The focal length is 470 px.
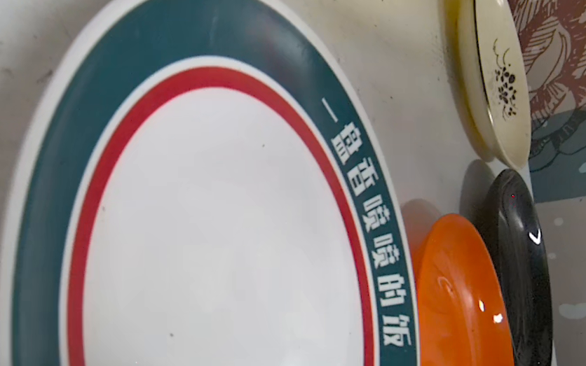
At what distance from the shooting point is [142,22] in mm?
106

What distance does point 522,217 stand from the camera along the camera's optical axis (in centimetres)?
43.2

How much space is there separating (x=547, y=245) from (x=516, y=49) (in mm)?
233

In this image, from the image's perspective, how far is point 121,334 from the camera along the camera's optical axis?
100 millimetres

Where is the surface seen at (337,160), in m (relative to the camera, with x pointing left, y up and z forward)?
(-0.013, 0.007, 0.190)

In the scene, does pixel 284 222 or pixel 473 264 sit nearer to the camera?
pixel 284 222

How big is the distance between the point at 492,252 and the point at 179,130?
30.4 centimetres

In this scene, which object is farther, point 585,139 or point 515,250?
point 585,139

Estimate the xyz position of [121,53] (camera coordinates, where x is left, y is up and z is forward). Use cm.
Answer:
(3.7, 2.7, 10.1)

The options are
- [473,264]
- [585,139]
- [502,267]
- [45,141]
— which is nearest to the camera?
[45,141]

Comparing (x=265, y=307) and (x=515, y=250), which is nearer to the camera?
(x=265, y=307)

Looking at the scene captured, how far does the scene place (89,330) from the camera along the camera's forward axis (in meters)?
0.092

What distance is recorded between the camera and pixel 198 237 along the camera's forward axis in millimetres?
128

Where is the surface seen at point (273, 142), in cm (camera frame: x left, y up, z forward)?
(0.8, 1.2, 16.2)

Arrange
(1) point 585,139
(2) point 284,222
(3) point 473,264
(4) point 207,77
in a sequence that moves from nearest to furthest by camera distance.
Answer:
(4) point 207,77, (2) point 284,222, (3) point 473,264, (1) point 585,139

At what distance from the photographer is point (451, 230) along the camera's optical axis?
284 mm

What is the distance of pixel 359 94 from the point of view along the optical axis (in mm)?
256

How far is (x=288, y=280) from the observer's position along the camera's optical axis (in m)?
0.164

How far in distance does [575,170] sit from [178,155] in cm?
59.2

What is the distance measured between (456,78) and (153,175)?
0.328 m

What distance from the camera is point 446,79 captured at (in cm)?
38.3

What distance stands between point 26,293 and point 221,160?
76 millimetres

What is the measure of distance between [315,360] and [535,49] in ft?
1.877
